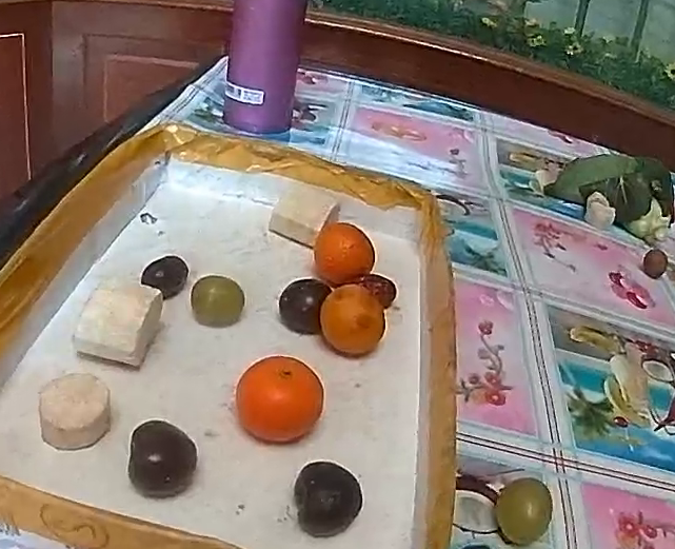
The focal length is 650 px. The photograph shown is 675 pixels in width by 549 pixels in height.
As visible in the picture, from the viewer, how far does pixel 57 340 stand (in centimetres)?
27.7

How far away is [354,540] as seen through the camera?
0.223 m

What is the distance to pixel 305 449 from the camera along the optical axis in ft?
0.845

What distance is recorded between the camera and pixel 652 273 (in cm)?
49.1

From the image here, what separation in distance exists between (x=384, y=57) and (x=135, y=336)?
122.9cm

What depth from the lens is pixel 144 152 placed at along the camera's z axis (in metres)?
0.383

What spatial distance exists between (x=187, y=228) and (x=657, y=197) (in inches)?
16.87

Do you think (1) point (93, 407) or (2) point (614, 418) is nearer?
(1) point (93, 407)

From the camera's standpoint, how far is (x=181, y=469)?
21.8cm

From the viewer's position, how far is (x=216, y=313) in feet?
1.012

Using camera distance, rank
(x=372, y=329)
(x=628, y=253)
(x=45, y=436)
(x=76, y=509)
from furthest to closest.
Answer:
(x=628, y=253) > (x=372, y=329) > (x=45, y=436) > (x=76, y=509)

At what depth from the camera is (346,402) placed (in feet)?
0.942

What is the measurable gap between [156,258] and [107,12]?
1.224m

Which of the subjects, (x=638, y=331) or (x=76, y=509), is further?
(x=638, y=331)

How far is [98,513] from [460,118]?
59.9 centimetres

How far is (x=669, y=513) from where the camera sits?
273 millimetres

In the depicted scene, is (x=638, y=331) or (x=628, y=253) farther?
(x=628, y=253)

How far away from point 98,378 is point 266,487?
7.9cm

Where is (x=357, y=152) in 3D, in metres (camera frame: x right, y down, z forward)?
(0.020, -0.108, 0.569)

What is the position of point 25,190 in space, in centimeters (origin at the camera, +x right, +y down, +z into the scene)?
(-21.2, -6.4, 41.0)

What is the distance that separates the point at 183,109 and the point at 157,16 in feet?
3.042

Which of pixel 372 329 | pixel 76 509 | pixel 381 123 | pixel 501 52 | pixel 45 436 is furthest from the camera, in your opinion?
pixel 501 52

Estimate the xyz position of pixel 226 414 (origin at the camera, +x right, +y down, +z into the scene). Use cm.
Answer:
(-4.6, 5.9, 26.4)
